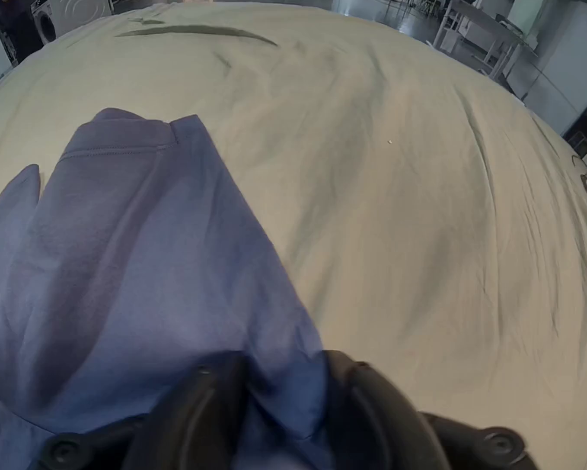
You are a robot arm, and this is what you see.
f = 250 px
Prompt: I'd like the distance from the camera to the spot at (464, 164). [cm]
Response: 17.9 cm

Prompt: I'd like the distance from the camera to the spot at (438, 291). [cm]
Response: 12.1 cm

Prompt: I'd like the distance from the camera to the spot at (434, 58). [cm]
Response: 33.2 cm

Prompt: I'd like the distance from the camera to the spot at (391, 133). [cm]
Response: 17.9 cm

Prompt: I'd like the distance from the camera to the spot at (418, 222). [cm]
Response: 14.1 cm

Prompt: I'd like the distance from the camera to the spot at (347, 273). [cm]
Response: 12.0 cm

